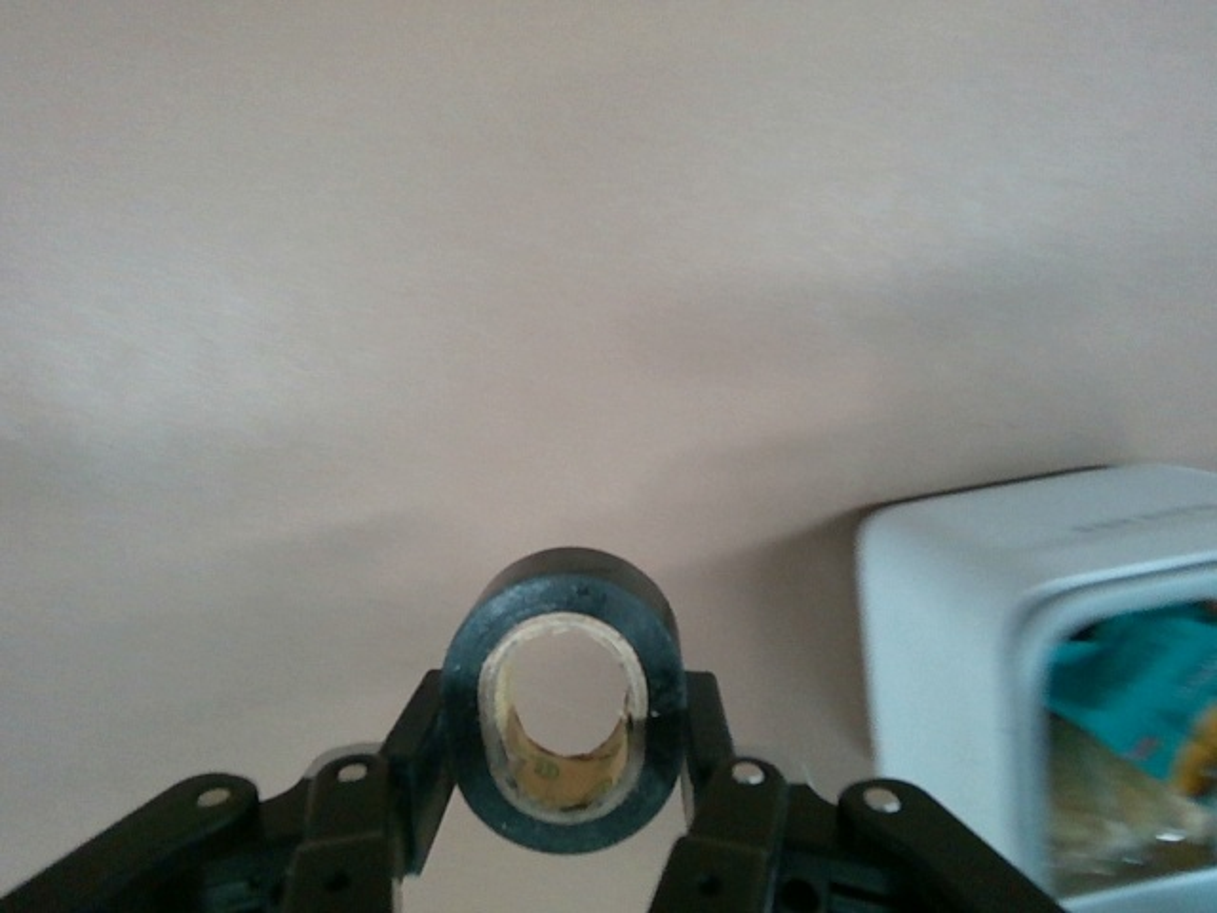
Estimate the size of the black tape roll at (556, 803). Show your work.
Physical size ≈ 5.8 cm
Edges: (564, 548), (564, 853)
Size in the image = 853 - 548 = 305 px
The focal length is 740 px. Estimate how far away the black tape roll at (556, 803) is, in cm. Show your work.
Depth = focal length · physical size / size in the image = 740 · 5.8 / 305 = 14.1 cm
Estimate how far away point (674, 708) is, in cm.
14.0
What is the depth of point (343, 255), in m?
0.278
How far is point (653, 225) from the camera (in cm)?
28.4
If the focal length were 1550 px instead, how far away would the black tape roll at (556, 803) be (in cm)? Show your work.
Depth = focal length · physical size / size in the image = 1550 · 5.8 / 305 = 29.5 cm
